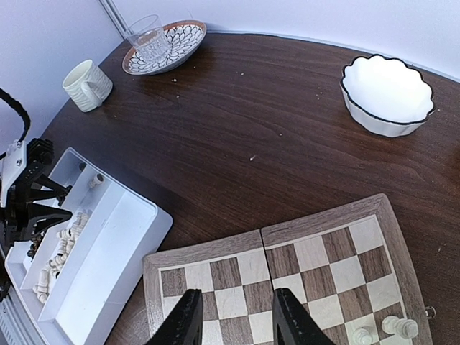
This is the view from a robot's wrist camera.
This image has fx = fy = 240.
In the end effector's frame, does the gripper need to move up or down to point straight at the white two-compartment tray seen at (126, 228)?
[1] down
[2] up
[1]

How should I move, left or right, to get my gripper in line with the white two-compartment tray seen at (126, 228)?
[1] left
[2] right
[1]

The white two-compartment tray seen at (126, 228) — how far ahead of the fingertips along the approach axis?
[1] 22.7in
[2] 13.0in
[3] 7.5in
[3]

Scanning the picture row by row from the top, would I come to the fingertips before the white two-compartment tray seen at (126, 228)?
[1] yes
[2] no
[2]

